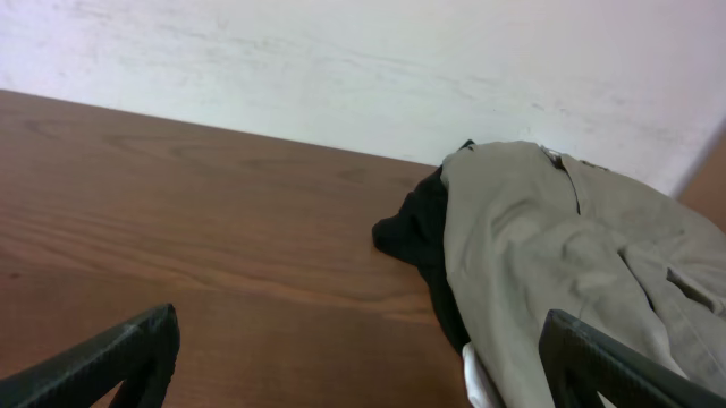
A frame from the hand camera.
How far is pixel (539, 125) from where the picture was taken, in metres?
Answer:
0.585 metres
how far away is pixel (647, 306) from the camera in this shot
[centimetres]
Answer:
25.4 centimetres
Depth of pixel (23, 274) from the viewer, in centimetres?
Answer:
29.4 centimetres
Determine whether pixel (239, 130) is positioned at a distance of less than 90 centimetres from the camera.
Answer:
Yes
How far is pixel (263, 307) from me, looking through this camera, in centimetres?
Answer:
30.8 centimetres
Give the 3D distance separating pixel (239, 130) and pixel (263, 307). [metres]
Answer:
0.388 metres
